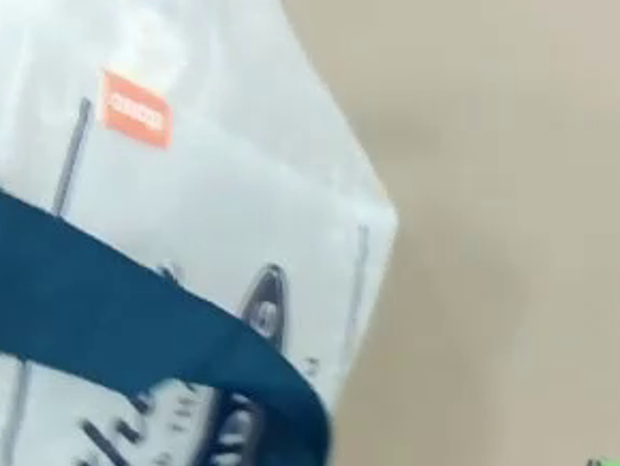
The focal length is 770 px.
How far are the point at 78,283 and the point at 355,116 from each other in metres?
0.260

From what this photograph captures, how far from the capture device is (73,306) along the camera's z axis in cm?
18.7

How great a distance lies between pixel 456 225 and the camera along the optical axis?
0.416m

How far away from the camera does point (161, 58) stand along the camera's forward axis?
220 mm

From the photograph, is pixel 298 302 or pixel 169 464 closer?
pixel 169 464

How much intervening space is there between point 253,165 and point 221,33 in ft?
0.165

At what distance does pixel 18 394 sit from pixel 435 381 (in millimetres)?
270

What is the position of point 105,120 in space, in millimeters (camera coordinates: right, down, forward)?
(-54, -31, 203)

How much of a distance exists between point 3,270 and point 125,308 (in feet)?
0.134

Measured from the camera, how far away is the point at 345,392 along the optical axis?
416 mm

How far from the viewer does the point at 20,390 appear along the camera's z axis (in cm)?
18.9

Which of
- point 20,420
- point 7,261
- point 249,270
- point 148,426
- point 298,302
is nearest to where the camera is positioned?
point 7,261

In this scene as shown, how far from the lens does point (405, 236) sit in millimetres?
418

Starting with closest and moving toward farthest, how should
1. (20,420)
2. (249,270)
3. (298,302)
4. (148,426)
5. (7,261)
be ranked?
(7,261), (20,420), (148,426), (249,270), (298,302)

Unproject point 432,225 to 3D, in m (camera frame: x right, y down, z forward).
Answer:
(0.066, -0.005, 0.417)

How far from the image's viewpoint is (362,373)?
0.416 m

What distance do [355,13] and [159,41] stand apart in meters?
0.226

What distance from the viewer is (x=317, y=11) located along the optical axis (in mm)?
424

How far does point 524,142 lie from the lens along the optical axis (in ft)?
1.364

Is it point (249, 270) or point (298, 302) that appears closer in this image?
point (249, 270)

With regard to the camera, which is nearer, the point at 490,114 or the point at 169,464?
the point at 169,464

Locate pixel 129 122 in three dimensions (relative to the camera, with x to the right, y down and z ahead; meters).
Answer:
(-0.050, -0.031, 0.211)

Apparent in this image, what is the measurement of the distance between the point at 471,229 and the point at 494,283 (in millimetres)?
32
